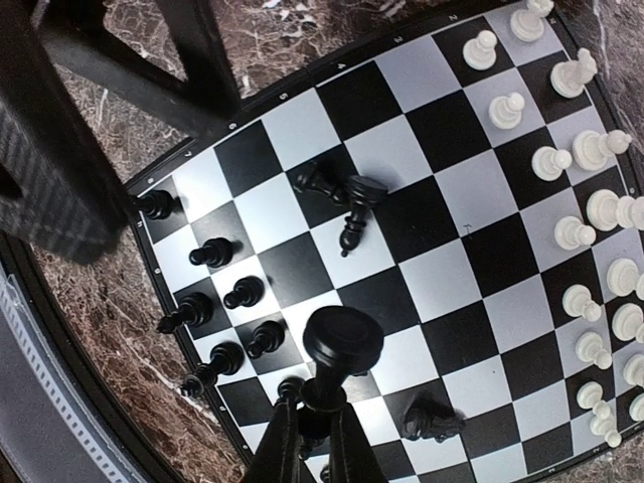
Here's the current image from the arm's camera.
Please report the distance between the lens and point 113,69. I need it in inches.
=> 2.9 inches
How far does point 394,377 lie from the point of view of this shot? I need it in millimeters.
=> 164 millimeters
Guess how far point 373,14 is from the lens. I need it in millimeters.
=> 162 millimeters
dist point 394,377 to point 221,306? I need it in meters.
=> 0.101 meters
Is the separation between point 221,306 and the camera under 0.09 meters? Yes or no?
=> No
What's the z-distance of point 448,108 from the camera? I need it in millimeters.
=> 144 millimeters
